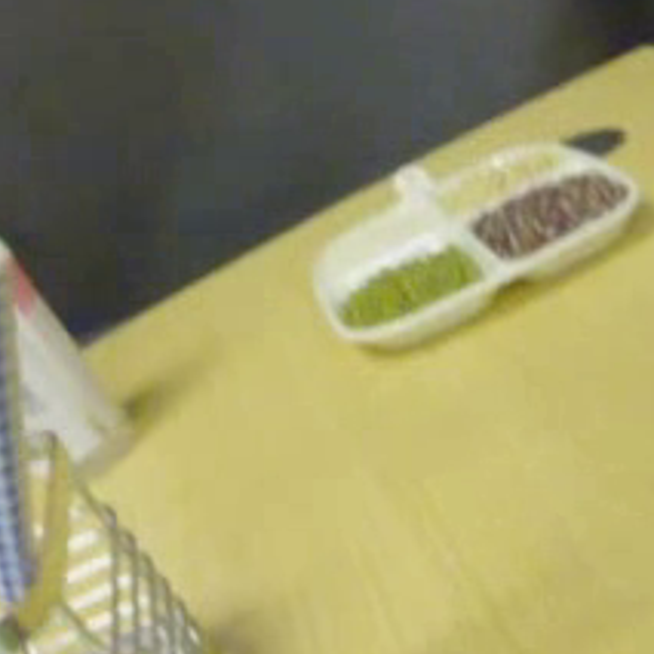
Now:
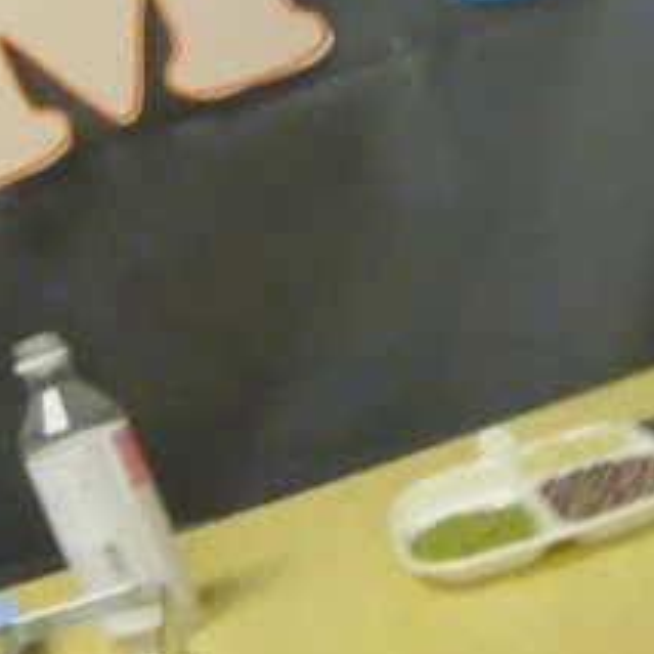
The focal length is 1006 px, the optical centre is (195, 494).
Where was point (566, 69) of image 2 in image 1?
out of view
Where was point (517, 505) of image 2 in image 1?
[451, 249]
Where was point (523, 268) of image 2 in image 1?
[401, 10]
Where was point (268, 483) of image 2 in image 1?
[178, 268]
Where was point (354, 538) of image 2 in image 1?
[281, 314]
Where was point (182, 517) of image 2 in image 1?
[89, 330]
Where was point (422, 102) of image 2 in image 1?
out of view
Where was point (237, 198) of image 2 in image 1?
out of view
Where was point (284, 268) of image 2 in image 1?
[142, 52]
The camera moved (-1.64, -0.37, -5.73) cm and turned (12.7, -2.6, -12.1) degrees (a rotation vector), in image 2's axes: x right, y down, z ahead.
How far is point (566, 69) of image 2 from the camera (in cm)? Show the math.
Match in image 1: out of view, so can't triangulate
Depth ≈ 71.6 cm
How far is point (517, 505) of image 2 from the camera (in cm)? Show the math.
Match in image 1: (451, 249)
Lens distortion: too large to triangulate
Depth ≈ 51.3 cm
